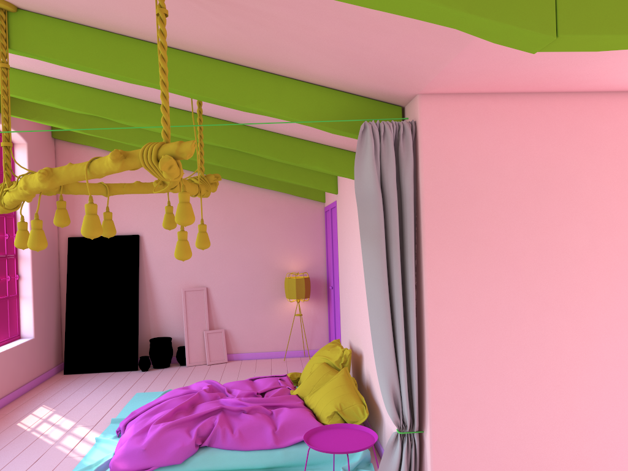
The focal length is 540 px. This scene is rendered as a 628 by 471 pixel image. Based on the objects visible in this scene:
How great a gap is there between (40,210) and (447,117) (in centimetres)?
710

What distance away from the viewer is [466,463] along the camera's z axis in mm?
3460

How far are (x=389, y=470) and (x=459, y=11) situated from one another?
2.95 meters

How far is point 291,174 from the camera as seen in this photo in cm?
752

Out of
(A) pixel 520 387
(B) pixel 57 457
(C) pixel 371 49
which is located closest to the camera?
(C) pixel 371 49

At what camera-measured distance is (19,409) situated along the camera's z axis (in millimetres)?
6895

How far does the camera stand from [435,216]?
344 cm

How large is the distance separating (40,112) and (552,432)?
7.05 meters

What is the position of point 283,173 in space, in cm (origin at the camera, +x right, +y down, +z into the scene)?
(-42, -95, 751)

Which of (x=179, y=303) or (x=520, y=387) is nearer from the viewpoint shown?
(x=520, y=387)

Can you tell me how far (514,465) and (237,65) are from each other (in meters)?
3.18

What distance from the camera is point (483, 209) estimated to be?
136 inches

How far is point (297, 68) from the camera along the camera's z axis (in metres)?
3.47

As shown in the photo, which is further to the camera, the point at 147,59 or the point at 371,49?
the point at 147,59

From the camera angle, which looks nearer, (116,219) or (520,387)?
(520,387)

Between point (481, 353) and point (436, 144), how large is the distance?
1359mm

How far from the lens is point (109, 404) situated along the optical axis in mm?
6975

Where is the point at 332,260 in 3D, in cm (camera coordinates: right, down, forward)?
(29, 29, 852)

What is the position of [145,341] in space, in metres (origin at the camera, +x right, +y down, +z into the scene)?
(-2.85, 1.69, 9.20)

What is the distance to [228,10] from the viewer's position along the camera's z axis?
280 centimetres

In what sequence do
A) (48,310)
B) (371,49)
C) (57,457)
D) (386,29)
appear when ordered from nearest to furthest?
(386,29) < (371,49) < (57,457) < (48,310)

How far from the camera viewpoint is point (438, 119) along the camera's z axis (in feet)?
11.3

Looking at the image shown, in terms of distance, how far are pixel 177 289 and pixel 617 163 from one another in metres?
7.26
